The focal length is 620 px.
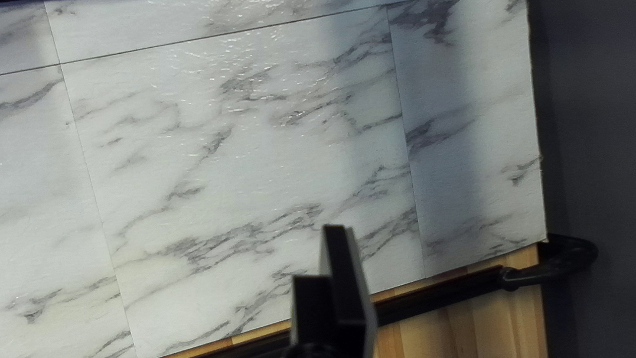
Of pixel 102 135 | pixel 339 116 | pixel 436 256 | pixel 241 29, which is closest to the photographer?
pixel 102 135

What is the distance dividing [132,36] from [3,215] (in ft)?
0.612

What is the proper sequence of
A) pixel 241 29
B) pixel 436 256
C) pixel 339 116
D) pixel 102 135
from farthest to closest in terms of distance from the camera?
pixel 436 256 > pixel 339 116 > pixel 241 29 > pixel 102 135

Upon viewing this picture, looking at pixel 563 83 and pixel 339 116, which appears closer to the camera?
pixel 339 116

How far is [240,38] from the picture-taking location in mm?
566

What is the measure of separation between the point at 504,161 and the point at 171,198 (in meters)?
0.351

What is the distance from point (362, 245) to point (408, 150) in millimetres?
105

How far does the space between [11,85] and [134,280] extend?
19.5cm

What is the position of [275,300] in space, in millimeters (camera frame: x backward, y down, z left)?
(-599, 119, 42)

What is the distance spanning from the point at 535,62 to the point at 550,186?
135 millimetres

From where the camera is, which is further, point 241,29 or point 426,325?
point 426,325

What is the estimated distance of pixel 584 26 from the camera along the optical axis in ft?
2.146

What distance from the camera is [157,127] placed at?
0.545 meters

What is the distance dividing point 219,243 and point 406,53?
258 millimetres

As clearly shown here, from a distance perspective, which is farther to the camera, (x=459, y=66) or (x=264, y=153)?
(x=459, y=66)

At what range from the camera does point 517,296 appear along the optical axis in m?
0.710

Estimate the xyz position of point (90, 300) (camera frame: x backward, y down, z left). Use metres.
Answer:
(-0.534, 0.108, 0.203)

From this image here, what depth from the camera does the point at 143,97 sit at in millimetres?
539

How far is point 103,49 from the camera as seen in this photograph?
524 millimetres

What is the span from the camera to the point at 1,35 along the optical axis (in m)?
0.494

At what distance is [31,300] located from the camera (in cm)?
51.5

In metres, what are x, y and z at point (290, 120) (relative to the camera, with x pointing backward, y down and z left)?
(-0.590, -0.054, 0.026)

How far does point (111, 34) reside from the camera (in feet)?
1.724
